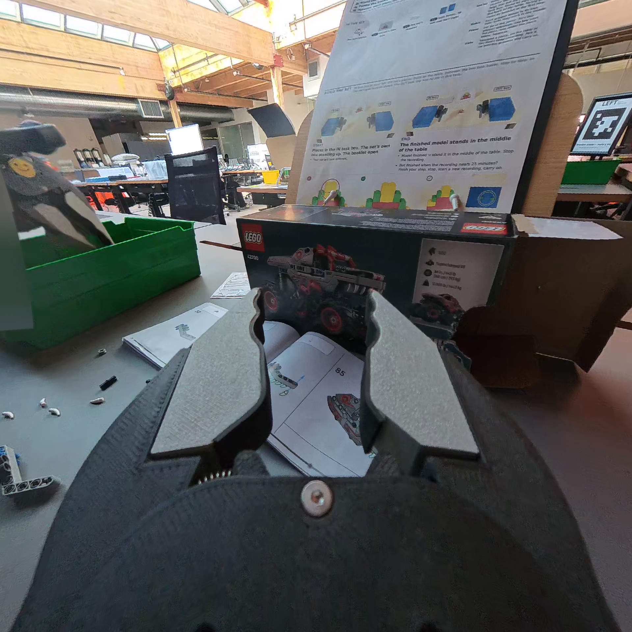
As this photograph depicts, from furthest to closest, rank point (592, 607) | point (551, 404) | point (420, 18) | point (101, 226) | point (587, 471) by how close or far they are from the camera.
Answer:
point (101, 226) → point (420, 18) → point (551, 404) → point (587, 471) → point (592, 607)

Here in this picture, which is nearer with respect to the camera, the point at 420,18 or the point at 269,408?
the point at 269,408

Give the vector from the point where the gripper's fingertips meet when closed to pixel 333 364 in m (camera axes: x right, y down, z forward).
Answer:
(0.018, 0.064, 0.120)

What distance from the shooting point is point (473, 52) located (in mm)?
314

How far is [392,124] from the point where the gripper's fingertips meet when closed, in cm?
32.5

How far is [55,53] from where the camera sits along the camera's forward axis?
15.862 ft

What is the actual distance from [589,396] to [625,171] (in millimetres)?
1747

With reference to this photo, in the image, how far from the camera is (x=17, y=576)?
153mm

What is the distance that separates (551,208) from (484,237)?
0.167 metres

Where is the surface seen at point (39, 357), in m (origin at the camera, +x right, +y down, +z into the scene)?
(-0.344, 0.051, 0.330)

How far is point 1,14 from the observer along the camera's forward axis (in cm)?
434.1

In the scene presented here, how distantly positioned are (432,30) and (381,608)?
53.0 cm

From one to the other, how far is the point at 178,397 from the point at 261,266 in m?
0.252

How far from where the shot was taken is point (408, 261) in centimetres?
22.0

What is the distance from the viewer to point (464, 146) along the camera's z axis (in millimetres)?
311

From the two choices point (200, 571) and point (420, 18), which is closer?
point (200, 571)

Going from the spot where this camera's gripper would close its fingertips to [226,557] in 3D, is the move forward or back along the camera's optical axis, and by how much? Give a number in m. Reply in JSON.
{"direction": "back", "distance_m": 0.110}

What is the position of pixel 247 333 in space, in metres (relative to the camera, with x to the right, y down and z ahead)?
(-0.025, 0.007, 0.099)

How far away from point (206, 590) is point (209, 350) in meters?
0.063

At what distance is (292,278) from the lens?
29.4 centimetres

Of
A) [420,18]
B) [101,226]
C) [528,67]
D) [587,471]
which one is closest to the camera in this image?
[587,471]

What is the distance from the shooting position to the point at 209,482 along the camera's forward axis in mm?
52

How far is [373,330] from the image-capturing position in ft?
0.352

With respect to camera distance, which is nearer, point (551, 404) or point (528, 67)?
point (551, 404)

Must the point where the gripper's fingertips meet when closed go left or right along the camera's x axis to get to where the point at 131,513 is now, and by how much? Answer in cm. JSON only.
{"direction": "left", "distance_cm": 3.5}

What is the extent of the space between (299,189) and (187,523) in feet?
1.423

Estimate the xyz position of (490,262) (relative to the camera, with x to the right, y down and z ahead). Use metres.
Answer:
(0.126, -0.038, 0.191)
